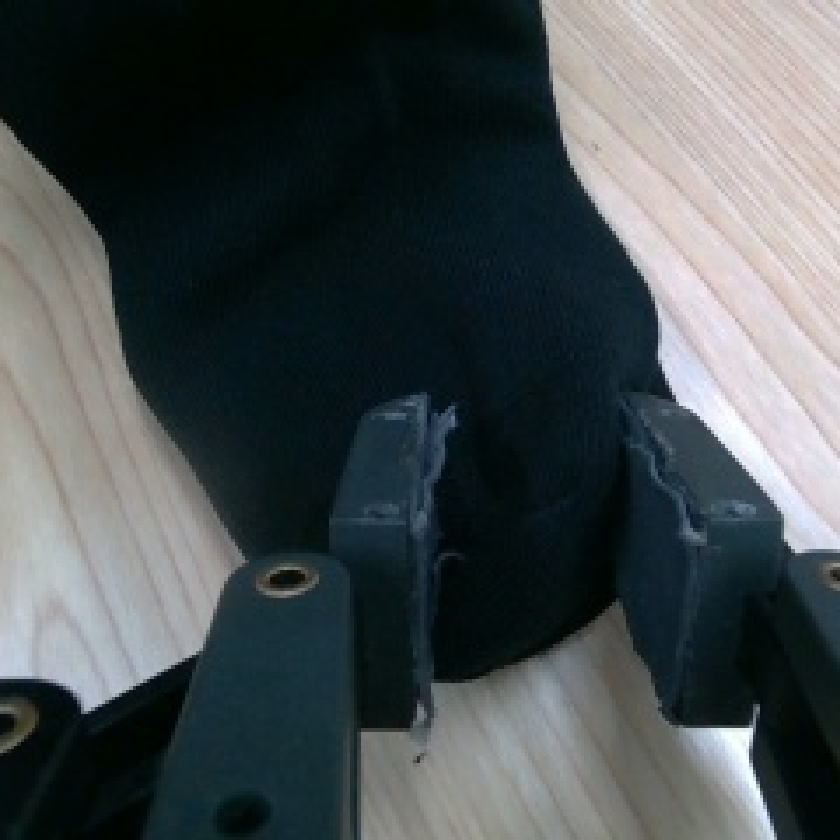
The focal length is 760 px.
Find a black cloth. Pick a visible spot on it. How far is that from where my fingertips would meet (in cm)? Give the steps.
Where the fingertips would meet: at (520, 477), depth ≈ 11.2 cm
Black cloth: at (299, 148), depth ≈ 13.0 cm
Forward = object depth − fingertip depth = 13.0 − 11.2 = 1.8 cm
Right of the fingertips ≈ -3.6 cm
Down from the fingertips ≈ -5.5 cm
Distance = √(forward² + right² + down²) = √(1.8² + (-3.6)² + (-5.5)²) = 6.8 cm
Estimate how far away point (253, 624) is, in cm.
6.2
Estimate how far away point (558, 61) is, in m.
0.158
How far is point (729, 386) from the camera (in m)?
0.122
